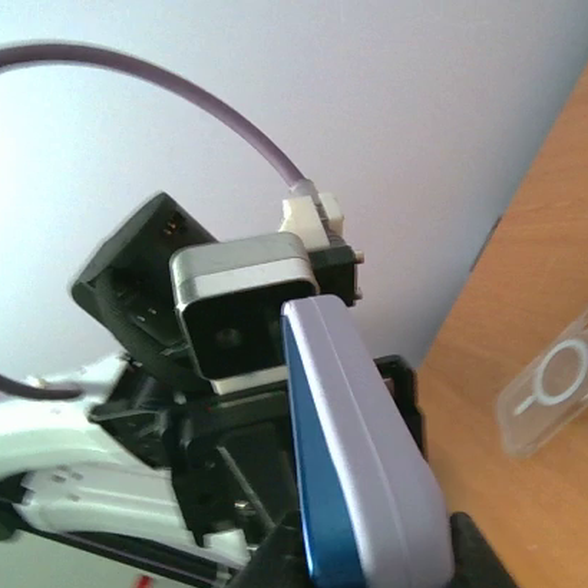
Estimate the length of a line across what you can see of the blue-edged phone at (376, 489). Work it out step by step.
Actual size ≈ 2.1 cm
Edges: (300, 499), (436, 483)
Apparent size = √((436 − 300)² + (499 − 483)²) = 137 px
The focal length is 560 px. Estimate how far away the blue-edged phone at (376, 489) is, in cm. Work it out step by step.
Depth = focal length × actual size ÷ apparent size = 560 × 2.1 ÷ 137 = 8.6 cm
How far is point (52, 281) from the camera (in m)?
0.675
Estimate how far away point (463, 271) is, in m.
0.782
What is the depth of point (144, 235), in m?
0.238
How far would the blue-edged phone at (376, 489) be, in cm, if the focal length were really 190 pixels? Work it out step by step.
Depth = focal length × actual size ÷ apparent size = 190 × 2.1 ÷ 137 = 2.9 cm
